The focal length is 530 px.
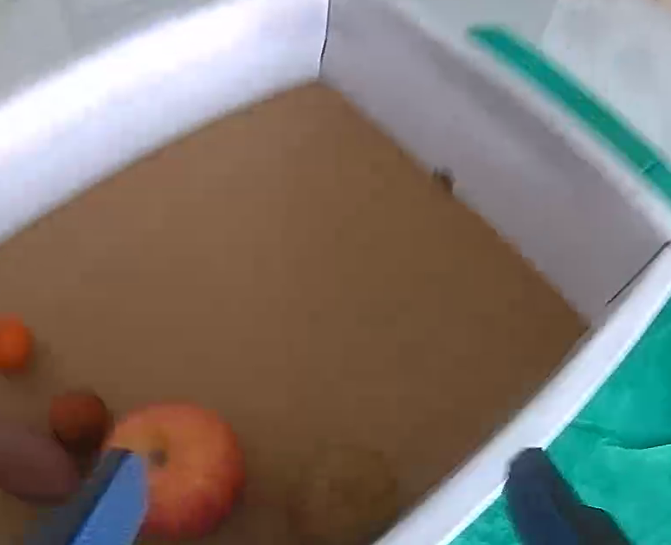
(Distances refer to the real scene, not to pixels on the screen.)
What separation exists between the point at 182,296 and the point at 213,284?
1.9 centimetres

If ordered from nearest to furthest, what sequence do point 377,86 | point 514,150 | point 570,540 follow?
point 570,540 < point 514,150 < point 377,86

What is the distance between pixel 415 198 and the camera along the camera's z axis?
347mm

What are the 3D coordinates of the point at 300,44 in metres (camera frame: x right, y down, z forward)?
(-0.025, -0.170, 0.371)

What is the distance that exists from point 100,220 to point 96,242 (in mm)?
18

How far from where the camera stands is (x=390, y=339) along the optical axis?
29.3cm

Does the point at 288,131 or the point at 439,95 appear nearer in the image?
the point at 439,95

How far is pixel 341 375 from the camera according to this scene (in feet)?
0.92

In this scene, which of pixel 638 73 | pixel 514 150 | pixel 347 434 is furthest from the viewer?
pixel 638 73

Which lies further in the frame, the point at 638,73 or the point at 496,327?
the point at 638,73

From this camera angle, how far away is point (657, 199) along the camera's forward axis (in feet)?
0.79

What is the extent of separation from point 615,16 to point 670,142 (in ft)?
2.29

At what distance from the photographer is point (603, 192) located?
0.25m

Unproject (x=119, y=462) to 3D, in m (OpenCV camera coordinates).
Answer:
(-0.045, 0.039, 0.098)

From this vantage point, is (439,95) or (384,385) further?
(439,95)

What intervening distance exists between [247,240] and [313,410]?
0.368ft

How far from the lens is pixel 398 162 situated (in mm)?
362

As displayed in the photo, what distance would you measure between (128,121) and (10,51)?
4.743 feet

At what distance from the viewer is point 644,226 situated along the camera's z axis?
9.48 inches

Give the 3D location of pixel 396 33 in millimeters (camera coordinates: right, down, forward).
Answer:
(40, -155, 318)

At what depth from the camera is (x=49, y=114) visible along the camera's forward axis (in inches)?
10.76

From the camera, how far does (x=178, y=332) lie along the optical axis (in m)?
0.28

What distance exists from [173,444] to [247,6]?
0.27 m
